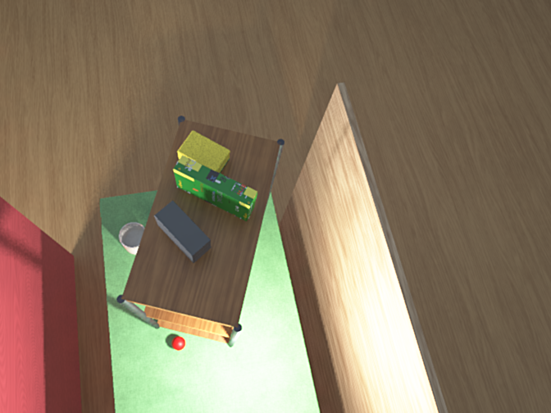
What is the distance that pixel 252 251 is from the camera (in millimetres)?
919

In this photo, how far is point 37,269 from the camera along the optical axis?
1.556 metres

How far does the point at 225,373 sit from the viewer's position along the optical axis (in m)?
1.337

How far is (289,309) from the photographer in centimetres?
143.1

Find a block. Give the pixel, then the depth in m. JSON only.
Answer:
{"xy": [183, 231], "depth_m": 0.853}

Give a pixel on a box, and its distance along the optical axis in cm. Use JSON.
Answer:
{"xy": [215, 188], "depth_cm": 85.9}

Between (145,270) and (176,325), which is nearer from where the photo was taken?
(145,270)

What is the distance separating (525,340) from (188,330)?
168.9cm

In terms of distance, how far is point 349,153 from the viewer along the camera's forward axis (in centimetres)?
115.4

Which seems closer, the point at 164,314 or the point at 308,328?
the point at 164,314

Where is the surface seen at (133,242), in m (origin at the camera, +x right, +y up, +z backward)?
(-0.478, -0.123, -1.440)

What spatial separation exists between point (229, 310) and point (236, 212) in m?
0.201

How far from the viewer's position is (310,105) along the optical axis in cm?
250.7

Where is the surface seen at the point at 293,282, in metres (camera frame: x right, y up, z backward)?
(0.084, -0.368, -2.131)

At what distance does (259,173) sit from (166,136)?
148.4 cm

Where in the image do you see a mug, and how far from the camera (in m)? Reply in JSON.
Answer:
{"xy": [131, 236], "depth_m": 1.447}

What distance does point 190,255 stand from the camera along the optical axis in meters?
0.844

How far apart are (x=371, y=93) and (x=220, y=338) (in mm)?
1780

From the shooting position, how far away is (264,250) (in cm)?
149.2

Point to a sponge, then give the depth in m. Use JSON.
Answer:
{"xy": [204, 152], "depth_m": 0.944}

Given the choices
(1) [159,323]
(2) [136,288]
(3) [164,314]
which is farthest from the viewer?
(1) [159,323]
